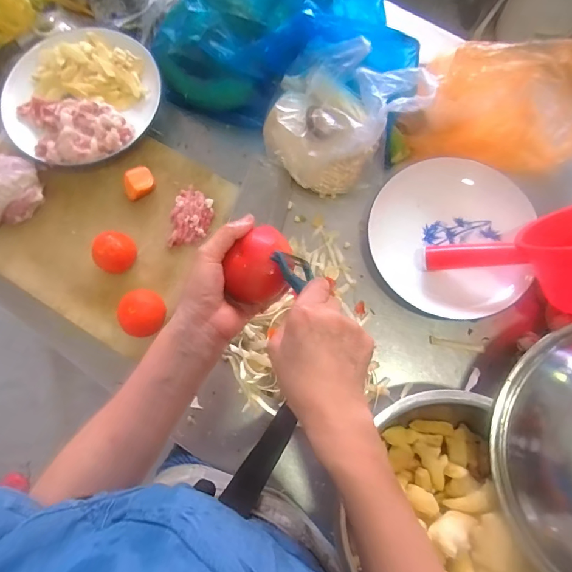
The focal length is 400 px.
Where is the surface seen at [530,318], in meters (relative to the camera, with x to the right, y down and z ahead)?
(0.355, 0.047, 0.574)

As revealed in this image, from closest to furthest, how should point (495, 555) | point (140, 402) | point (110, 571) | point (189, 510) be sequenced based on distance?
point (110, 571), point (189, 510), point (140, 402), point (495, 555)

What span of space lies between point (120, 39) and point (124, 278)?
393 mm

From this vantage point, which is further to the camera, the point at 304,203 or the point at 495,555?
the point at 304,203

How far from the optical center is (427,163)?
58.1 centimetres

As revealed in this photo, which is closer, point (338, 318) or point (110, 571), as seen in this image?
point (110, 571)

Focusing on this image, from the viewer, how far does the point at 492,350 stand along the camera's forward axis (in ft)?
1.87

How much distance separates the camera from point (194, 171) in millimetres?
617

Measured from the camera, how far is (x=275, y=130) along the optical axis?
1.877 ft

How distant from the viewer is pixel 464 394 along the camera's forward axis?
1.610 ft

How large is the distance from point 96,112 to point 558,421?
2.416ft

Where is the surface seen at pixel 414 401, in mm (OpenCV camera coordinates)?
(160, 144, 492)

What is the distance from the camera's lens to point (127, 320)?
20.60 inches

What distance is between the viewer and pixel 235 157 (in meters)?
0.65

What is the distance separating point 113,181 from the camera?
61.3 centimetres

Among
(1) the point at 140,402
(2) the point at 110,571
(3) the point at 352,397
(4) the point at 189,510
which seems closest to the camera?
(2) the point at 110,571

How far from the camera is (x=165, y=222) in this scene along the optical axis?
0.60 metres

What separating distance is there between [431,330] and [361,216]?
20.0 centimetres

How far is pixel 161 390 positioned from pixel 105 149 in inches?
16.19

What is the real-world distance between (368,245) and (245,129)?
0.28 metres

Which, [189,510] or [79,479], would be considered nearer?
[189,510]

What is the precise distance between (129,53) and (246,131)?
0.722 ft

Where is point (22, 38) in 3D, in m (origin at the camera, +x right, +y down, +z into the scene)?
(-0.439, -0.412, 0.658)
